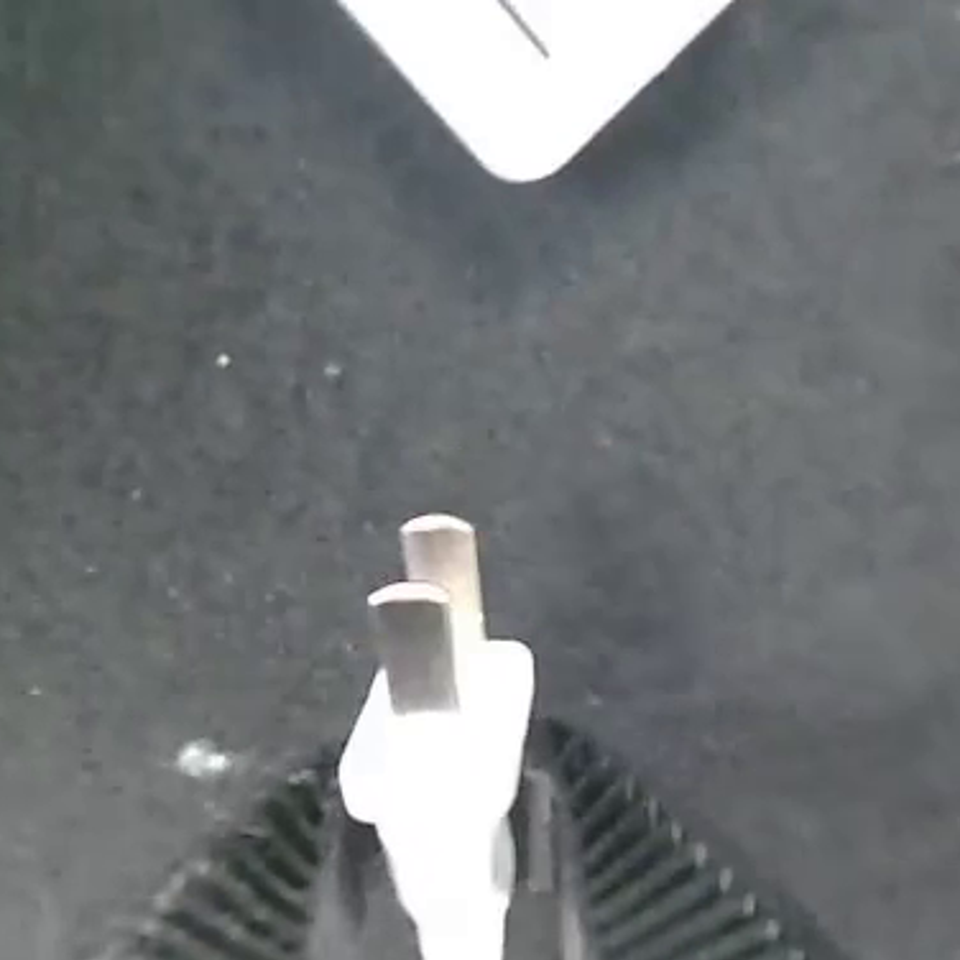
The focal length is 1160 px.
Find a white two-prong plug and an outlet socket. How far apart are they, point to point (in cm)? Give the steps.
White two-prong plug: at (437, 828), depth ≈ 11.0 cm
Outlet socket: at (532, 72), depth ≈ 9.2 cm
Difference across the image ≈ 6.4 cm
Depth difference = 11.0 - 9.2 = 1.8 cm
Total distance = sqrt(difference across the image^2 + depth difference^2) = sqrt(6.4^2 + 1.8^2) = 6.6 cm
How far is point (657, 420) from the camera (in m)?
0.12
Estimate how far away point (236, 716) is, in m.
0.14
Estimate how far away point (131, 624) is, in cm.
13.4
